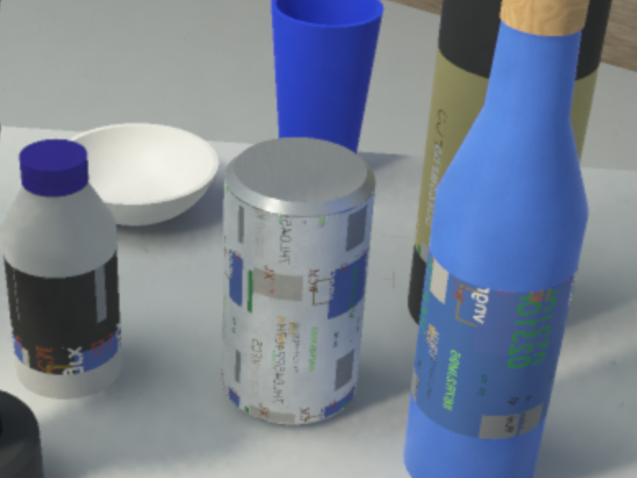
the can near (295, 277)–the bottle near (61, 275) distance	107mm.
front-most of the spot at (321, 193), the cup near (323, 61)	The spot at (321, 193).
point-to-point distance the spot at (559, 113)–the cup near (323, 61)	276mm.
which farther the spot at (208, 251) vs the can near (295, 277)	The spot at (208, 251).
dist the spot at (141, 392) to the spot at (208, 251)	129mm.
line length the spot at (95, 261) to the spot at (470, 293)	174mm.
